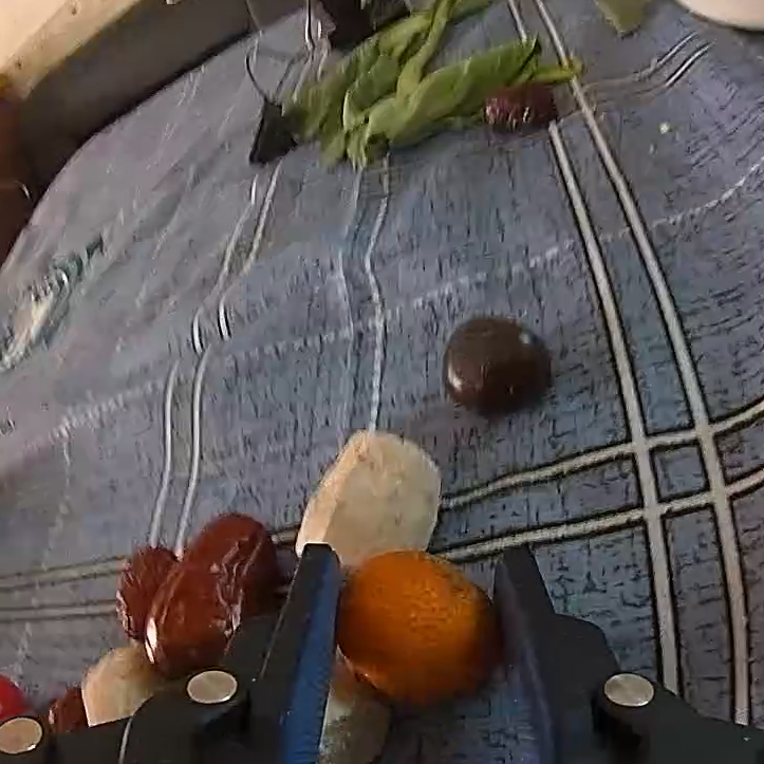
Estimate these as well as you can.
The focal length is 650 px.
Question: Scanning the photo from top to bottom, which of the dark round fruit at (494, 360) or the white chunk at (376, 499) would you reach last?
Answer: the white chunk

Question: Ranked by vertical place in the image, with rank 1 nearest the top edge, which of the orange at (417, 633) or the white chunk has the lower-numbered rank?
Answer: the white chunk

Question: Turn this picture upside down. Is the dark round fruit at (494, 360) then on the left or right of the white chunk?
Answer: left

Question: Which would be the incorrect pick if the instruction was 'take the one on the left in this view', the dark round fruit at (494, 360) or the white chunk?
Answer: the dark round fruit

